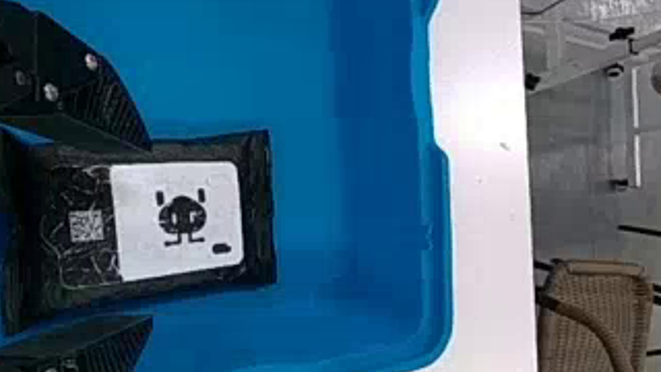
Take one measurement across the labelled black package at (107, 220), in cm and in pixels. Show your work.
Real size ≈ 12.6 cm
Opposite edges: (0, 230), (271, 207)
Apparent size = √((271 - 0)² + (230 - 207)²) = 272 px
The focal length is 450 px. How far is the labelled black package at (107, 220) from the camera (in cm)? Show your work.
Distance from the camera = focal length × real size / apparent size = 450 × 12.6 / 272 = 20.8 cm
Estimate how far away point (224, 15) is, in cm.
26.7
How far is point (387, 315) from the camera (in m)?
0.27
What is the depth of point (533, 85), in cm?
107.5
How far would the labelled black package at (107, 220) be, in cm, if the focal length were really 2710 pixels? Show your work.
Distance from the camera = focal length × real size / apparent size = 2710 × 12.6 / 272 = 125.5 cm
